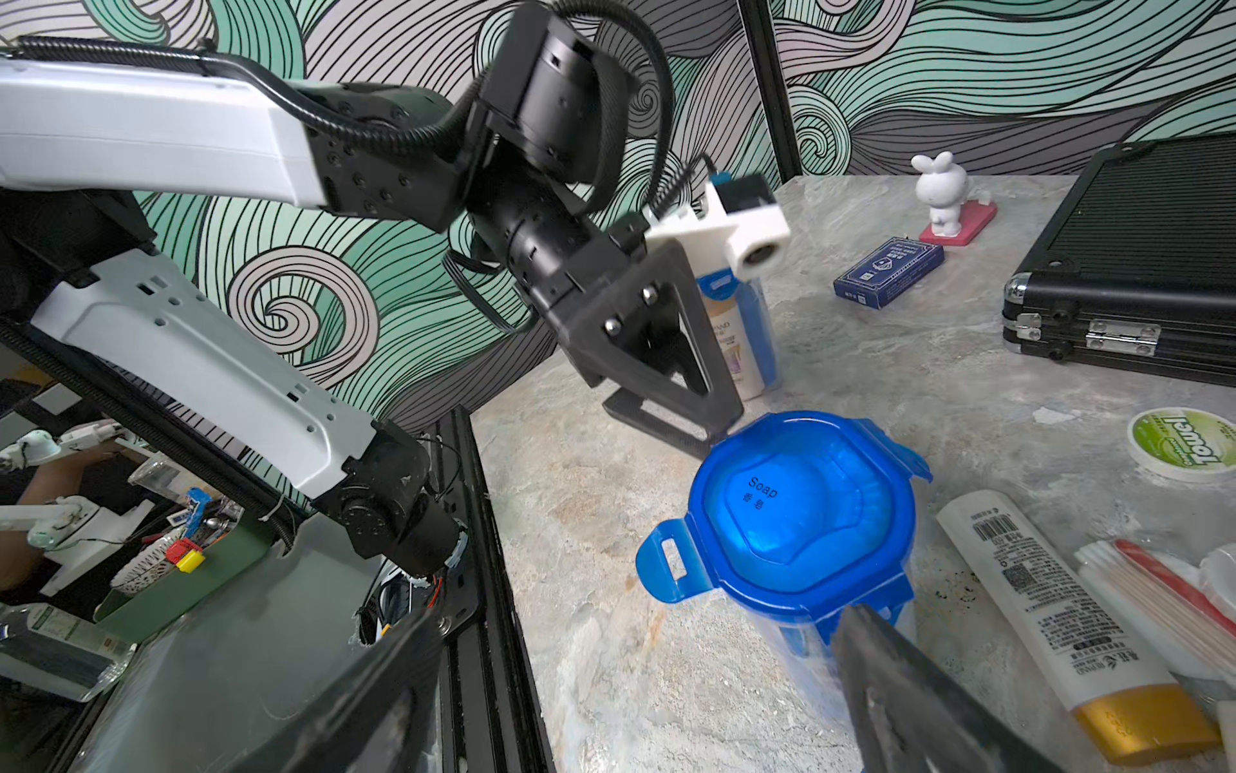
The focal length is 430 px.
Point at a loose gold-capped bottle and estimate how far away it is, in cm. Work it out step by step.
Location: (1044, 614)
Edges: (1037, 664), (1105, 607)
Apparent size = sqrt((1105 - 1037)^2 + (664 - 607)^2) = 89 px
Actual size ≈ 4.4 cm
Depth = focal length * actual size / apparent size = 430 * 4.4 / 89 = 21.3 cm
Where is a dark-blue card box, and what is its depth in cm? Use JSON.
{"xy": [891, 271], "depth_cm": 46.5}
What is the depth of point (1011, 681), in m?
0.218
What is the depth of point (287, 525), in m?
0.646
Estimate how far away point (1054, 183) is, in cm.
48.1
